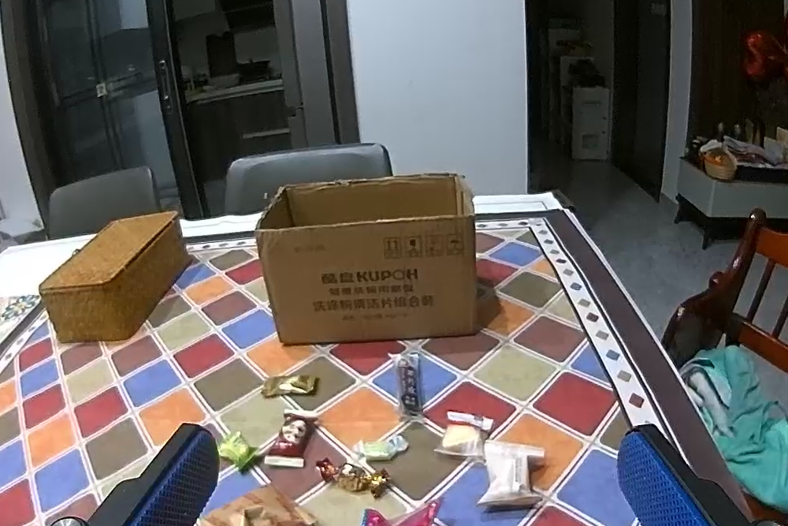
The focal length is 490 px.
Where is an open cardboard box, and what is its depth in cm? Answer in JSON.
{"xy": [370, 258], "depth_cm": 50.3}
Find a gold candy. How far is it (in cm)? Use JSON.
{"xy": [291, 386], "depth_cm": 49.0}
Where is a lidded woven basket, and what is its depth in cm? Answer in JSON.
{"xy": [114, 276], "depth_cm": 56.4}
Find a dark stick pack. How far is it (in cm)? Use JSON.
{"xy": [410, 384], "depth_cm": 47.0}
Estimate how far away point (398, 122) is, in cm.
161.9
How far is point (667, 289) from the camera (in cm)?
193.9
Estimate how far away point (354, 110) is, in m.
1.602
